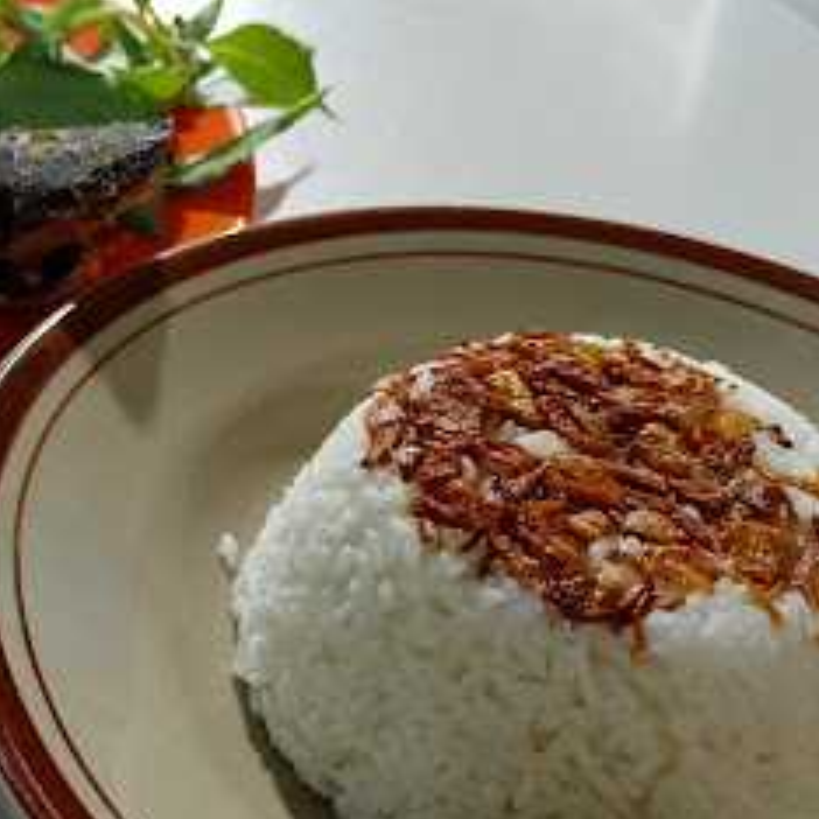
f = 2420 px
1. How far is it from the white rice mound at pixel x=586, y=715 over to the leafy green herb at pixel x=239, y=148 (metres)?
Straight line: 0.190m.
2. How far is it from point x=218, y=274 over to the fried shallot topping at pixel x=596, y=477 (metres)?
Straight line: 0.082m.
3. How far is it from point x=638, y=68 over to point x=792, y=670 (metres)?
Straight line: 0.289m.
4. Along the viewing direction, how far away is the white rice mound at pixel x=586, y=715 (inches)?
13.9in or so.
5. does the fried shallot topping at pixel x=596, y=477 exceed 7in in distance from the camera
Yes.
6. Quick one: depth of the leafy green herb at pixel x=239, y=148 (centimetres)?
Roughly 50.9cm.
